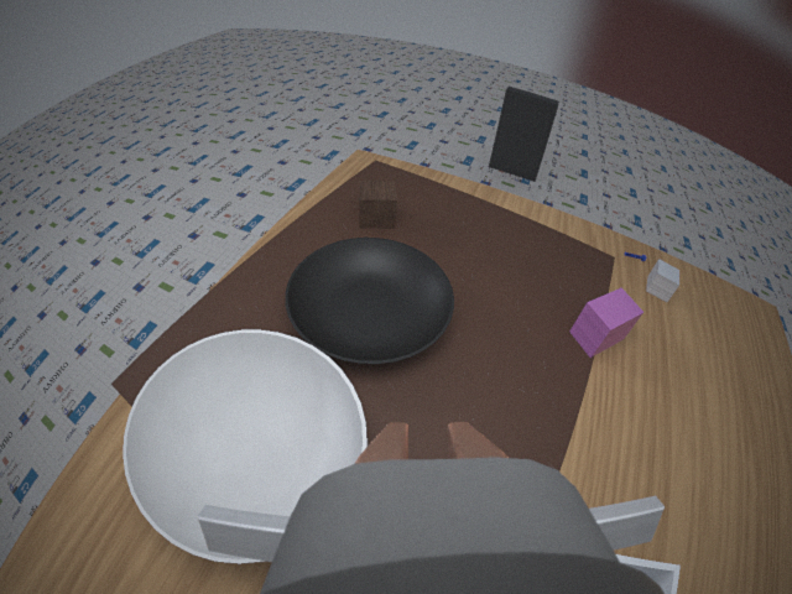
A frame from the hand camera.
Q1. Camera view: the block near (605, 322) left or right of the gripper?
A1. I'd say right.

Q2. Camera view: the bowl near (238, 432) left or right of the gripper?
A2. I'd say left.

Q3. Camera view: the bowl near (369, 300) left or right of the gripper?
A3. I'd say left.

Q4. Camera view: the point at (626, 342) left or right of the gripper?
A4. I'd say right.

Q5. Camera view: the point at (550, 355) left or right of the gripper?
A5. I'd say right.

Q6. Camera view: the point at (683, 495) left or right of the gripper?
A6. I'd say right.

